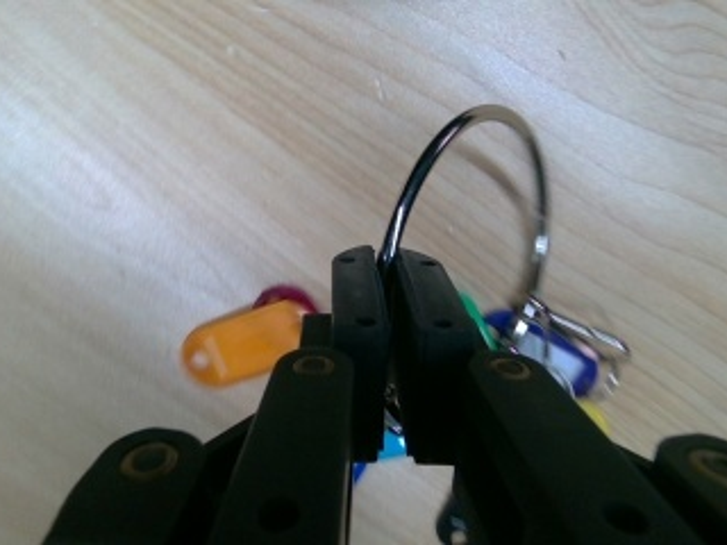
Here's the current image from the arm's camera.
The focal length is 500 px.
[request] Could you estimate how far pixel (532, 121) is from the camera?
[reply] About 0.157 metres.
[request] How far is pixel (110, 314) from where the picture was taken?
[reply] About 0.159 metres.
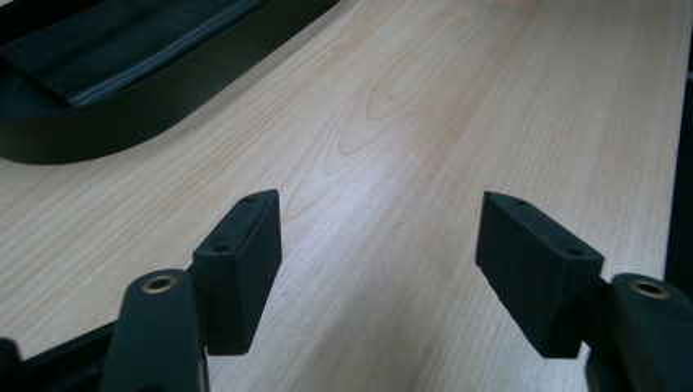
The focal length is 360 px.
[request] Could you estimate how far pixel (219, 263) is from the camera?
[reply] About 0.070 metres.
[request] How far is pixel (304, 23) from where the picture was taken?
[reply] About 0.255 metres.
